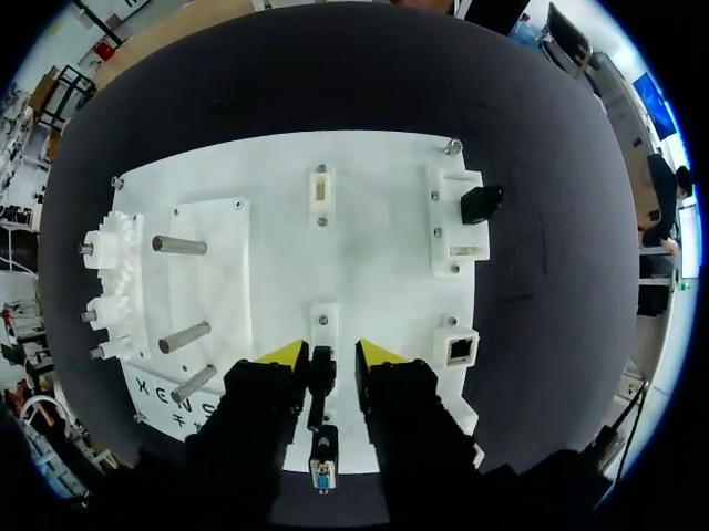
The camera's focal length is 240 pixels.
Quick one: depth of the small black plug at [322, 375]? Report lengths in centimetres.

8.8 centimetres.

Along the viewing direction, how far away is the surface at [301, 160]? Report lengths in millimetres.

134 millimetres.

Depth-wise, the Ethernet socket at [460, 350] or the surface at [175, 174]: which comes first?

The Ethernet socket at [460, 350].

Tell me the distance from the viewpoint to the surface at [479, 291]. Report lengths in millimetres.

140 millimetres.

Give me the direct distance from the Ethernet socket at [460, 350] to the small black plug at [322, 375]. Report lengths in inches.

3.1 inches.

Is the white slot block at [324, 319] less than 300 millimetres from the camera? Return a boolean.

True

